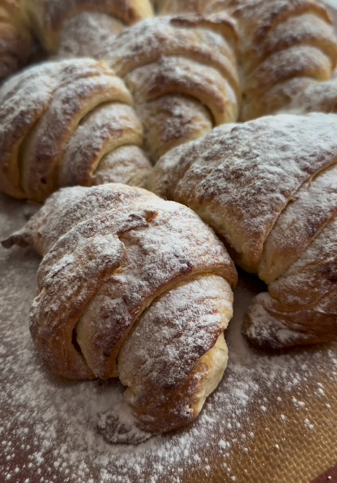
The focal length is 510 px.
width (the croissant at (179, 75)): 7 centimeters
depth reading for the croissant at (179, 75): 29 centimeters
